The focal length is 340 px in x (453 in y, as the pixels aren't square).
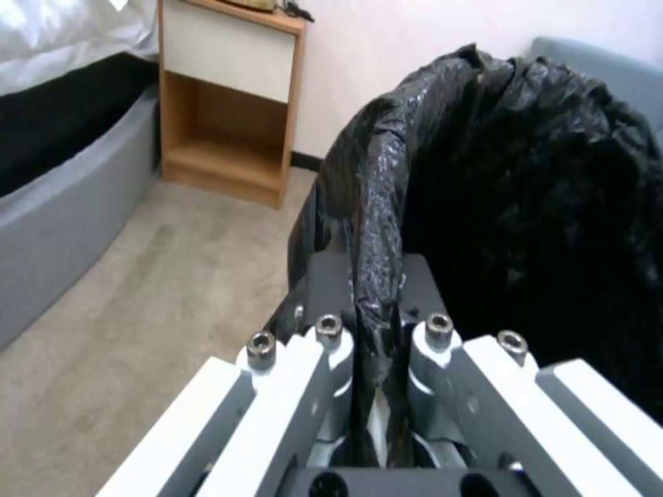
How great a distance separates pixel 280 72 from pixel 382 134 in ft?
3.159

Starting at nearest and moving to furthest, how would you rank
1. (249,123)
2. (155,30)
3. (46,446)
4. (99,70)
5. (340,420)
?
(340,420)
(46,446)
(99,70)
(155,30)
(249,123)

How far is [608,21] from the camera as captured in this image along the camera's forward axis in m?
1.209

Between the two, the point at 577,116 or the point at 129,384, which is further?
the point at 129,384

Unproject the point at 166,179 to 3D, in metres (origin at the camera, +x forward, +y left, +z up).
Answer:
(1.123, 0.551, 0.173)

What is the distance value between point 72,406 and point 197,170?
0.680m

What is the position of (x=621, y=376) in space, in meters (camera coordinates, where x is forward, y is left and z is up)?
(0.192, -0.167, -0.055)

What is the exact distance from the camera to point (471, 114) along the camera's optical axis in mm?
167

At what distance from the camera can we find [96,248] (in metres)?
0.794

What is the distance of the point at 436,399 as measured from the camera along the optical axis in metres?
0.083

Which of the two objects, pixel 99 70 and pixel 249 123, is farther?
pixel 249 123

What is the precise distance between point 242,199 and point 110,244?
1.361 feet

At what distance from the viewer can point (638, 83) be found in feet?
3.718

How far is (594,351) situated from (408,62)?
1.232 meters

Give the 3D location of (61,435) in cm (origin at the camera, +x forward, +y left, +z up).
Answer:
(53.4, 43.0, -22.5)

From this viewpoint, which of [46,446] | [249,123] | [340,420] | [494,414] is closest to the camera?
[494,414]

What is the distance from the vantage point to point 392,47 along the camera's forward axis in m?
1.267

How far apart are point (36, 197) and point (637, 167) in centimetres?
84.0

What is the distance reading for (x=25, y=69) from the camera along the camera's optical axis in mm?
576

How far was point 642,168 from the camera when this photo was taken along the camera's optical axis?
16.9 cm

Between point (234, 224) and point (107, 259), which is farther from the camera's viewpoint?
point (234, 224)

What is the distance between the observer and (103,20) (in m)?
0.715

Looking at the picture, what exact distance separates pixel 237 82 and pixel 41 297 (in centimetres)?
63.3
